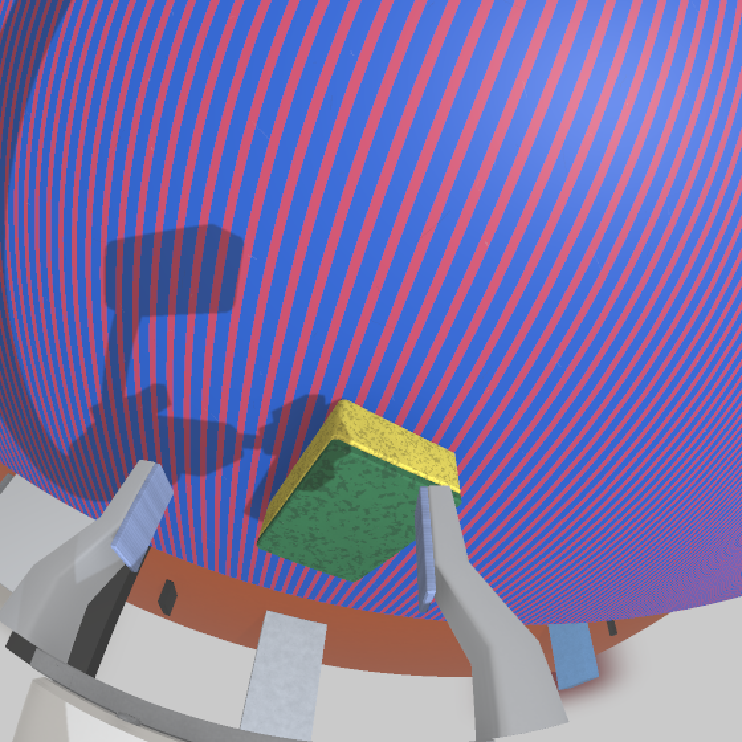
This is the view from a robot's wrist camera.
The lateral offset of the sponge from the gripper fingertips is 1.6 centimetres right.
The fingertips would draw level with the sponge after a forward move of 4.6 centimetres.
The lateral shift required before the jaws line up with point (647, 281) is 15.4 centimetres right.
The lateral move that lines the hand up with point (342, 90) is 1.2 centimetres right.
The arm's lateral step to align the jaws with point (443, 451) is 6.2 centimetres right.
